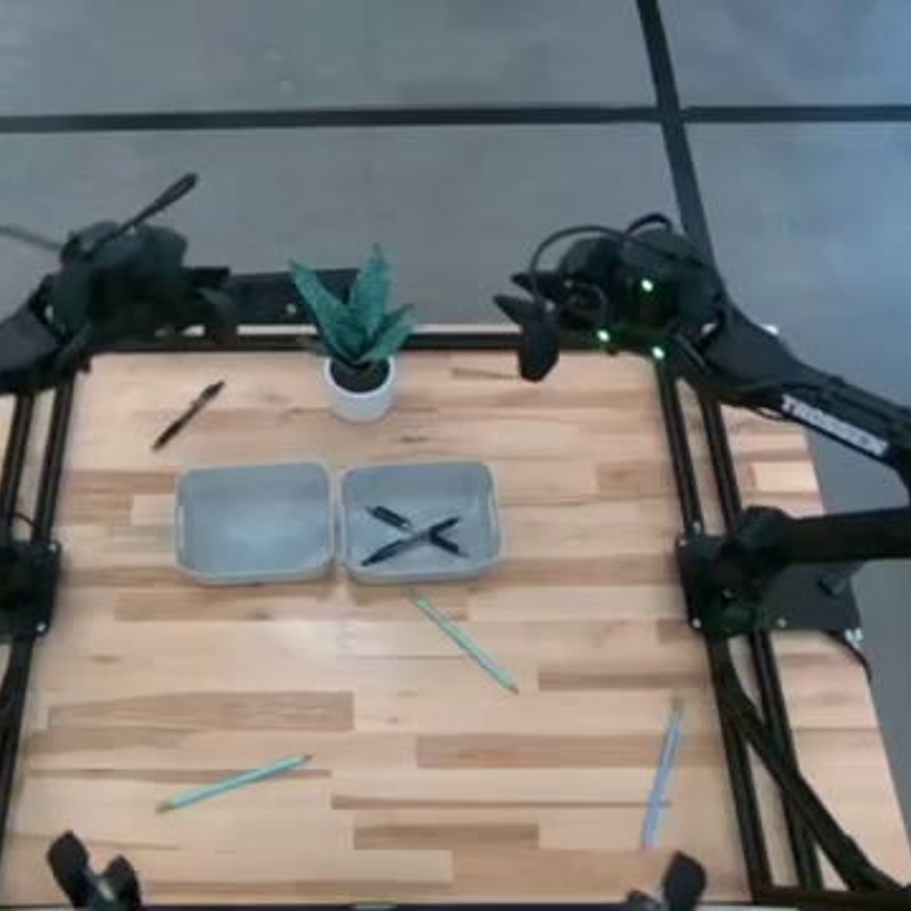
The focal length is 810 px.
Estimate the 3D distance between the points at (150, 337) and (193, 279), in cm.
10.7
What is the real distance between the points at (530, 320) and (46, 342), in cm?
47.5
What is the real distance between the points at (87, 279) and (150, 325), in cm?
10.1
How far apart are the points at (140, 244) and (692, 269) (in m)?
0.538
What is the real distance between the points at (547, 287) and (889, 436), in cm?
36.9
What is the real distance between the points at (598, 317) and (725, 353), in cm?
13.0
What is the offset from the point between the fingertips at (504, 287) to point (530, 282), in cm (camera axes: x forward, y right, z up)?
-0.3, 2.8, 0.5
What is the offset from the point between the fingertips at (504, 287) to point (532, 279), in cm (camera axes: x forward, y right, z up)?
-0.8, 3.0, 0.7
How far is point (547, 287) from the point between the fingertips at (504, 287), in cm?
4.7
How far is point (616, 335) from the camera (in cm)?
81.2
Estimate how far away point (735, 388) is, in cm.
74.4
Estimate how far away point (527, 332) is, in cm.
81.4
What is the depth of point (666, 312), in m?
0.753
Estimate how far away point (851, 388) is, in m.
0.703
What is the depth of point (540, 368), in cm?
82.5
